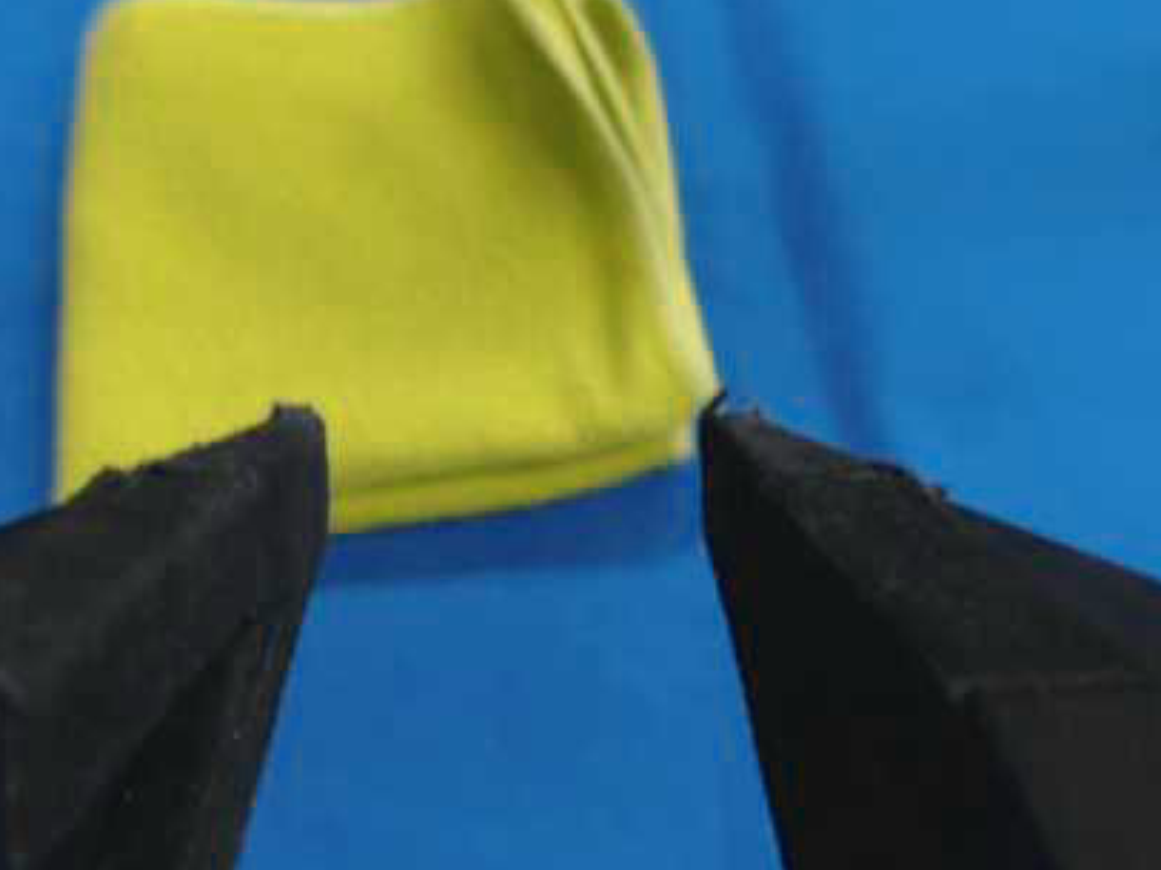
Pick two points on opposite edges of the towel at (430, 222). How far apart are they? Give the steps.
Actual size ≈ 14.4 cm
Edges: (63, 294), (671, 176)
Apparent size = √((671 - 63)² + (294 - 176)²) = 619 px
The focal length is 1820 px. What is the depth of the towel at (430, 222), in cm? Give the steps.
Depth = focal length · actual size / apparent size = 1820 · 14.4 / 619 = 42.3 cm
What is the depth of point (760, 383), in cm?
40.9
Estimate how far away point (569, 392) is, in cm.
39.3
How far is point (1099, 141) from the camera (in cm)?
43.5
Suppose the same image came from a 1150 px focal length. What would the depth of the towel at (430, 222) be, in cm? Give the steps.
Depth = focal length · actual size / apparent size = 1150 · 14.4 / 619 = 26.8 cm
